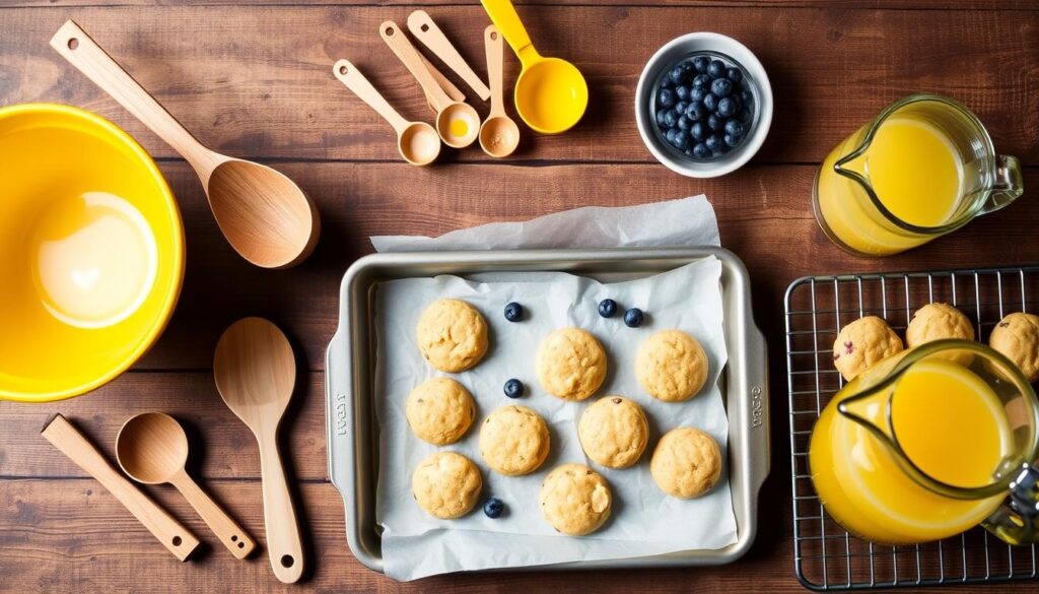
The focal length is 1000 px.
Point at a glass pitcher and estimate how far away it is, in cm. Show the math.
Pixel: (912, 178)
Endpoints: (815, 211), (1012, 157)
Size in the image = √((1012 − 815)² + (211 − 157)²) = 204 px
True size ≈ 14.9 cm
Distance = focal length × true size / size in the image = 1000 × 14.9 / 204 = 73.0 cm
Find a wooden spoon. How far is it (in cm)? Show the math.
Pixel: (225, 179)
Endpoints: (59, 29), (308, 254)
Size in the image = √((308 − 59)² + (254 − 29)²) = 336 px
True size ≈ 25.3 cm
Distance = focal length × true size / size in the image = 1000 × 25.3 / 336 = 75.3 cm
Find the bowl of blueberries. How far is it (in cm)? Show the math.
Pixel: (703, 105)
Endpoints: (698, 177), (708, 34)
Size in the image = √((708 − 698)² + (177 − 34)²) = 143 px
True size ≈ 10.8 cm
Distance = focal length × true size / size in the image = 1000 × 10.8 / 143 = 75.5 cm
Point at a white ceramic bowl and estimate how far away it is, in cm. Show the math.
Pixel: (669, 62)
Endpoints: (702, 177), (703, 33)
Size in the image = √((703 − 702)² + (177 − 33)²) = 144 px
True size ≈ 11.0 cm
Distance = focal length × true size / size in the image = 1000 × 11.0 / 144 = 76.4 cm
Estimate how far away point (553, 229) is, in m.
0.759
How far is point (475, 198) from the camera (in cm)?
78.1
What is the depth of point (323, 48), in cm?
78.7
